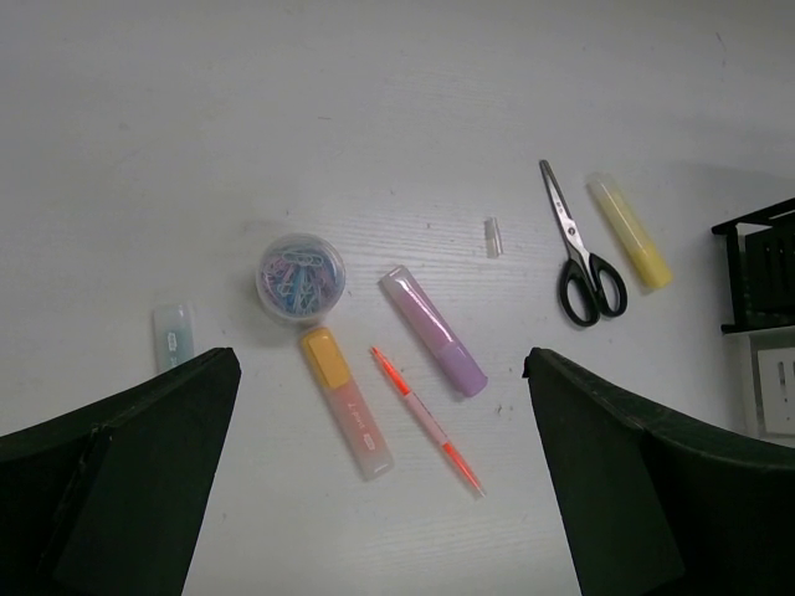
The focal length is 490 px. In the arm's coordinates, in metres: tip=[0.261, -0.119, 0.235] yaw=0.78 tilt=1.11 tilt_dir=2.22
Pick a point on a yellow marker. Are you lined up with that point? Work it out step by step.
Yellow marker: at (650, 263)
Spot straight below the gripper: (317, 386)
Offset right in the picture ≈ 0.296 m
Offset up in the picture ≈ 0.110 m
Picture right, in the arm's axes = (cos(yaw), sin(yaw)) = (cos(0.78), sin(0.78)) = (0.711, 0.703)
Picture up, in the arm's axes = (-sin(yaw), cos(yaw)) = (-0.703, 0.711)
Move = offset right · picture right + offset up · picture up = 0.296 · (0.711, 0.703) + 0.110 · (-0.703, 0.711) = (0.133, 0.286) m
Target = tip + move = (0.261, -0.119) + (0.133, 0.286) = (0.394, 0.167) m
Length of the move = √(0.133² + 0.286²) = 0.315 m
Lined up (within 0.02 m)? 0.315 ≥ 0.02, so no
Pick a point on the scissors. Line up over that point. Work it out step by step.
Scissors: at (586, 267)
Spot straight below the gripper: (317, 386)
Offset right in the picture ≈ 0.235 m
Offset up in the picture ≈ 0.105 m
Picture right, in the arm's axes = (cos(yaw), sin(yaw)) = (cos(0.78), sin(0.78)) = (0.711, 0.703)
Picture up, in the arm's axes = (-sin(yaw), cos(yaw)) = (-0.703, 0.711)
Move = offset right · picture right + offset up · picture up = 0.235 · (0.711, 0.703) + 0.105 · (-0.703, 0.711) = (0.093, 0.240) m
Target = tip + move = (0.261, -0.119) + (0.093, 0.240) = (0.354, 0.121) m
Length of the move = √(0.093² + 0.240²) = 0.257 m
Already lined up (within 0.02 m)? 0.257 ≥ 0.02, so no
